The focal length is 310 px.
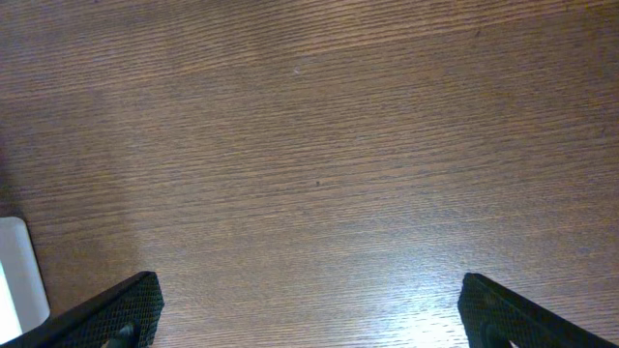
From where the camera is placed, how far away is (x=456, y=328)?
0.743ft

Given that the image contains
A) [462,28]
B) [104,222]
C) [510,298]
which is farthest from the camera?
[104,222]

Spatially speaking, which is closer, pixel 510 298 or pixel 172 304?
pixel 510 298

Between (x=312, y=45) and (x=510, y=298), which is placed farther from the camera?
(x=312, y=45)

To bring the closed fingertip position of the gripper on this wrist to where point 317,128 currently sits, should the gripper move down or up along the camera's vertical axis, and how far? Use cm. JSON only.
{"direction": "up", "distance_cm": 6.5}

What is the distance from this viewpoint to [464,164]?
0.698 feet

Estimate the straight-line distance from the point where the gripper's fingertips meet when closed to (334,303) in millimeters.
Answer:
148

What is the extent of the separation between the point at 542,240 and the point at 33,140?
1.212 feet

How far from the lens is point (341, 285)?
227mm

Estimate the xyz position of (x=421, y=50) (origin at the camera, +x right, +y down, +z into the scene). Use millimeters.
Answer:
(75, -81, 206)

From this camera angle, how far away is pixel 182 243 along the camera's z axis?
0.23 metres

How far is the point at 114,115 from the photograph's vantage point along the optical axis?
0.22m

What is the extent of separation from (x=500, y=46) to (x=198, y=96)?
20.4 centimetres

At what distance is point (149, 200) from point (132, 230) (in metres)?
0.03

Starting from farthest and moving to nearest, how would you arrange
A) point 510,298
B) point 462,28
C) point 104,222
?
point 104,222 → point 462,28 → point 510,298

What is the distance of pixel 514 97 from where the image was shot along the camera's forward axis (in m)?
0.21

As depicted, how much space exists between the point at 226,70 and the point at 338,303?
0.600 ft

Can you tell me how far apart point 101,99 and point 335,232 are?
19.0cm

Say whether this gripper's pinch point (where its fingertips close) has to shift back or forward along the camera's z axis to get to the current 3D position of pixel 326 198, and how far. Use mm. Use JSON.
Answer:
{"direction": "forward", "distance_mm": 125}

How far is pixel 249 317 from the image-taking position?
233 millimetres

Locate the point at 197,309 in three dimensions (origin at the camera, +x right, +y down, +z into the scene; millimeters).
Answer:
(-82, 103, 234)

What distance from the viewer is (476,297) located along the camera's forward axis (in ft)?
0.28

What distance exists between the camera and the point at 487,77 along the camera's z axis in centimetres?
20.6

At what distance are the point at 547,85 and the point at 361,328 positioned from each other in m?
0.21

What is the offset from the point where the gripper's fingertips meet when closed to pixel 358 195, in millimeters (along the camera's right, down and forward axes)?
(36, -19, 124)

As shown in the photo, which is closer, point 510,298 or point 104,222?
point 510,298

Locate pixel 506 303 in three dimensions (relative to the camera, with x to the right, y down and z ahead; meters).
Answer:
(0.047, 0.031, 0.073)
